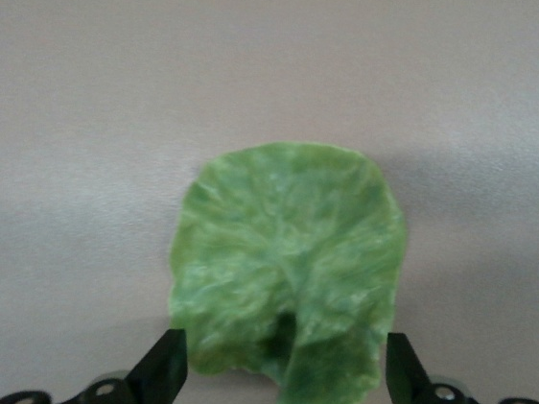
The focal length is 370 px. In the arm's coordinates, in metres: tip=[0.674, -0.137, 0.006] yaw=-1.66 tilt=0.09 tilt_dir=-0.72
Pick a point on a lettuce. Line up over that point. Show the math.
Lettuce: at (287, 284)
Where the gripper would land: (286, 348)
Gap right in the image ≈ 0.001 m
Gap up in the image ≈ 0.029 m
Image right, in the arm's axes = (cos(yaw), sin(yaw)) = (cos(-1.66), sin(-1.66)) = (-0.089, -0.996)
Image up, in the arm's axes = (-sin(yaw), cos(yaw)) = (0.996, -0.089)
Move = gap right * image right + gap up * image up = 0.001 * (-0.089, -0.996) + 0.029 * (0.996, -0.089) = (0.029, -0.004) m
New position = tip + move = (0.674, -0.137) + (0.029, -0.004) = (0.703, -0.141) m
Distance to move = sqrt(0.029^2 + (-0.004)^2) = 0.029 m
Lined up before moving (within 0.02 m)? 0.029 >= 0.02, so no
